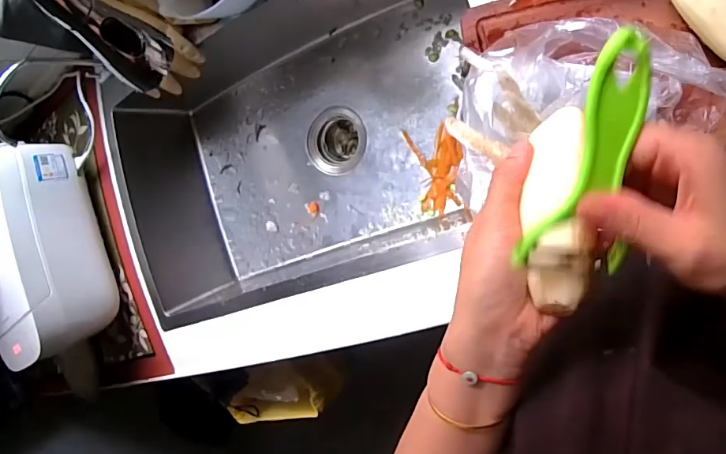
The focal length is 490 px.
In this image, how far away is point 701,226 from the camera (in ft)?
0.582

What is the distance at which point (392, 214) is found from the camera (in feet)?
2.575

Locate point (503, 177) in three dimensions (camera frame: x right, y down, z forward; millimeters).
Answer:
(83, -29, 278)

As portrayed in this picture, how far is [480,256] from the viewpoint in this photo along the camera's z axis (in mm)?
268

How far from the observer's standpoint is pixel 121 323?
796 mm

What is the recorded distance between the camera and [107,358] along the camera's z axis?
83.6 centimetres

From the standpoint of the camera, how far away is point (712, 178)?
17.5cm

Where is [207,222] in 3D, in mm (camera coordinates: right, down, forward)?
(-308, -8, 920)

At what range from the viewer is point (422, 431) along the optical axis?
0.316 meters

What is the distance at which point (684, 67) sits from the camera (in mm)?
292

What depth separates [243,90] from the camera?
84.2 centimetres
